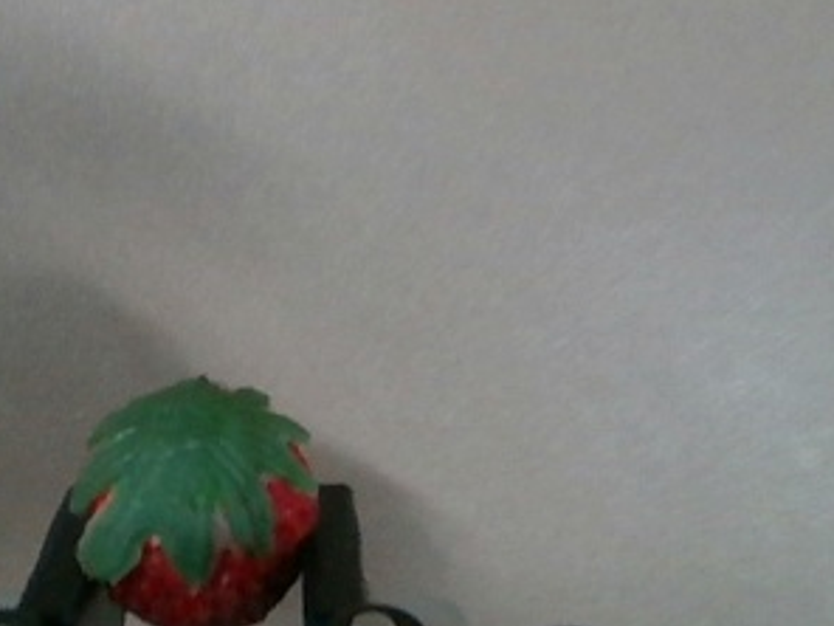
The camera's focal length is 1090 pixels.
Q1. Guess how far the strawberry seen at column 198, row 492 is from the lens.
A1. It's about 5.4 in away.

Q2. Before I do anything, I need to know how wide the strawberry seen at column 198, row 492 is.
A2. roughly 1.2 in

